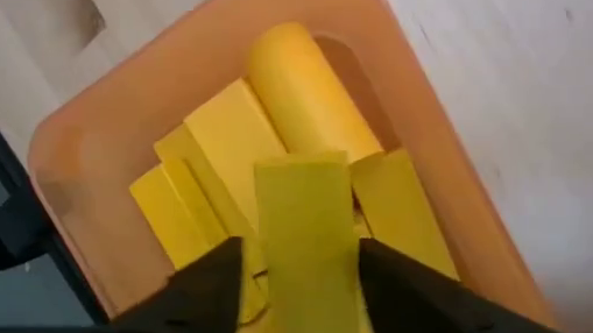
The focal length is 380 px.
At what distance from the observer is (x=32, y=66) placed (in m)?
0.196

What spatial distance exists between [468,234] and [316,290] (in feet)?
0.322

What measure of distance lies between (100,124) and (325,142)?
0.131 m

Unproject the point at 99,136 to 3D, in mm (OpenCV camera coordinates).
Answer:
(-104, -16, 193)

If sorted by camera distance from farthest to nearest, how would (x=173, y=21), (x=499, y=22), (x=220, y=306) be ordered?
(x=173, y=21), (x=499, y=22), (x=220, y=306)

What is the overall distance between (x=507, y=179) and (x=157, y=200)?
144 mm

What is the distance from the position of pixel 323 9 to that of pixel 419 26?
0.041 meters

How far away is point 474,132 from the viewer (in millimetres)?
163

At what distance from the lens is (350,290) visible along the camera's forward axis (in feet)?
0.317

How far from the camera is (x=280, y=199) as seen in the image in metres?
0.095

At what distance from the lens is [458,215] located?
166 millimetres

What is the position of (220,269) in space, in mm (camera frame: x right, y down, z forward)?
(-16, 22, 77)

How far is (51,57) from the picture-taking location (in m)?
0.193

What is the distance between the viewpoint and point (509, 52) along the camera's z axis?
0.520 feet

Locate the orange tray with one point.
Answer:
(57, 158)

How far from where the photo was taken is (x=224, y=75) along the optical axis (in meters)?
0.178

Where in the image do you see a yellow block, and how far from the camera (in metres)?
(301, 311), 0.097 metres

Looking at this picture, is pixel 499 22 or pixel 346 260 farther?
pixel 499 22

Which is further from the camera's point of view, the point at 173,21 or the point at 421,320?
the point at 173,21
